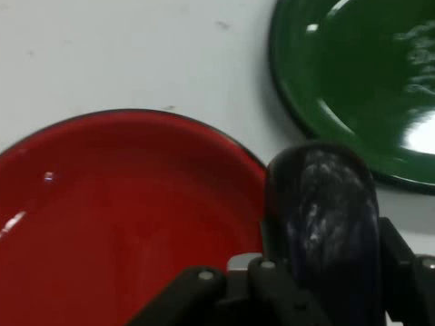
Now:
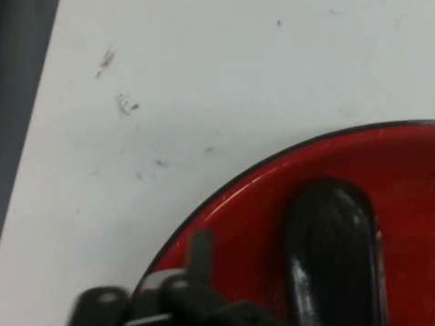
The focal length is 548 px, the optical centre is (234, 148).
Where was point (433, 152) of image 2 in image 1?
[113, 132]
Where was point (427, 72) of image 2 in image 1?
[134, 78]
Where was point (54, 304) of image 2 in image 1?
out of view
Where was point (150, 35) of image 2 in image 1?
out of view
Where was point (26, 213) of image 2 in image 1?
out of view
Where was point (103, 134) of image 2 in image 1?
out of view
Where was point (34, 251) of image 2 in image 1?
out of view
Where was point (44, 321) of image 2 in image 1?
out of view
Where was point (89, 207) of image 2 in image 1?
out of view
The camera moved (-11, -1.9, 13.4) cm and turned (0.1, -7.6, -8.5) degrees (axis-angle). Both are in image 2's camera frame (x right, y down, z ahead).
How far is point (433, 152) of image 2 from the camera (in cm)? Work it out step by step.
In image 1: (113, 132)
Lens distortion: small
Without the rotation = (113, 132) rotated by (-0.1, 7.6, 8.5) degrees = (191, 121)
Disparity in x = 191 - 433 = -242 px
Pixels from centre = 191 - 234 = -43 px
Depth = (focal length * move right - pixels from centre * move ahead) / disparity = (548 * (-11) - (-43) * 13.4) / (-242) = (-6028 - (-576.2)) / (-242) = -5451.8 / (-242) = 22.5 cm
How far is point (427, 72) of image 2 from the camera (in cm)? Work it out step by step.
In image 1: (134, 78)
Lens distortion: small
Without the rotation = (134, 78) rotated by (-0.1, 7.6, 8.5) degrees = (219, 71)
Disparity in x = 219 - 427 = -208 px
Pixels from centre = 219 - 234 = -15 px
Depth = (focal length * move right - pixels from centre * move ahead) / disparity = (548 * (-11) - (-15) * 13.4) / (-208) = (-6028 - (-201)) / (-208) = -5827 / (-208) = 28.0 cm
